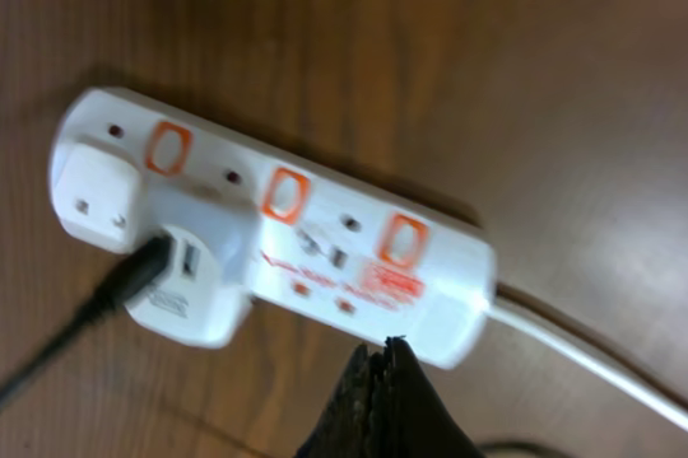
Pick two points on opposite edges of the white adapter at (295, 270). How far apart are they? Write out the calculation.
Actual size ≈ 20.4 cm
Endpoints: (50, 175), (475, 340)
Size in pixels = √((475 - 50)² + (340 - 175)²) = 456 px
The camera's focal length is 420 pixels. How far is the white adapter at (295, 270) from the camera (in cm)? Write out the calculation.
Depth = focal length × actual size / size in pixels = 420 × 20.4 / 456 = 18.8 cm
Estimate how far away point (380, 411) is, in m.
0.07
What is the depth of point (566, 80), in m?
0.16
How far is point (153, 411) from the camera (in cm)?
26.8
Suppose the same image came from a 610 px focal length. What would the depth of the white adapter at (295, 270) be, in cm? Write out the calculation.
Depth = focal length × actual size / size in pixels = 610 × 20.4 / 456 = 27.3 cm
